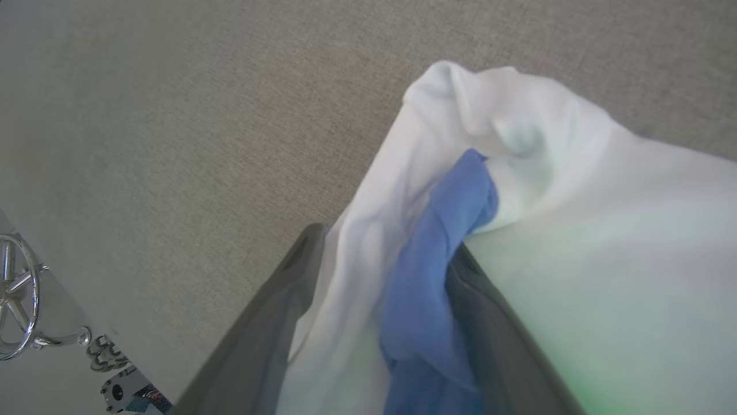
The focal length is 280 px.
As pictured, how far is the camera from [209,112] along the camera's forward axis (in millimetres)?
158

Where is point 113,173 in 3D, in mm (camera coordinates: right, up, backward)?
(-164, 22, -174)

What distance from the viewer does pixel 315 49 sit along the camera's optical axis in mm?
143

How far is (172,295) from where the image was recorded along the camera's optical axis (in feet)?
0.504

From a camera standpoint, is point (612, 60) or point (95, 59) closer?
point (612, 60)

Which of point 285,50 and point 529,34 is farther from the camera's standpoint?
point 285,50

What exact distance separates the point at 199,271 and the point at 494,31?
185 mm

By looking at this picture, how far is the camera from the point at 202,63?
0.536 ft

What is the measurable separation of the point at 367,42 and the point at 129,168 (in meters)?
0.162

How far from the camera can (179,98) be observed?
16.5cm

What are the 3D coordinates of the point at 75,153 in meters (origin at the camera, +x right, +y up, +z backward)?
(-0.204, 0.038, -0.187)

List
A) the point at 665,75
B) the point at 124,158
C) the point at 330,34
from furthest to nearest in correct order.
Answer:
1. the point at 124,158
2. the point at 330,34
3. the point at 665,75

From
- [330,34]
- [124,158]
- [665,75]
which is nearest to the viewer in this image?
[665,75]

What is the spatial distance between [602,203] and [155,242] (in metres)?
0.223

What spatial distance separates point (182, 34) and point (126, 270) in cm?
14.8

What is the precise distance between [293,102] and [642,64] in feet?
0.490

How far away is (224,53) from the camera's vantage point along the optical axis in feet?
0.523

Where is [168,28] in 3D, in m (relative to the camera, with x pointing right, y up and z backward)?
(-0.129, 0.115, -0.175)

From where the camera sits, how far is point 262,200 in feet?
0.468

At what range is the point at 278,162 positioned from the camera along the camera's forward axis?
0.142 meters

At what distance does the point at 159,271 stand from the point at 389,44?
0.568 feet

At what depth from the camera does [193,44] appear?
6.58 inches

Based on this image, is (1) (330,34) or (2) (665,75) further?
(1) (330,34)
